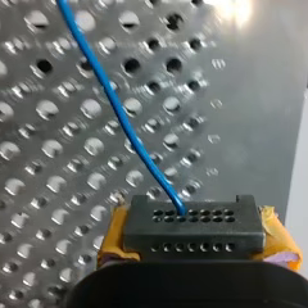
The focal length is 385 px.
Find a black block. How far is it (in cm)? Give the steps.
Location: (195, 227)
Endpoints: (124, 227), (261, 227)
Span in pixels = 261 - 124 = 137 px
Physical span ≈ 4.0 cm
Distance = focal length * physical span / span in pixels = 385 * 4.0 / 137 = 11.2 cm
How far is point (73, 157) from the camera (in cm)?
19.7
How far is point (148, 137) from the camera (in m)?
0.200
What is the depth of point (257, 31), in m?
0.189
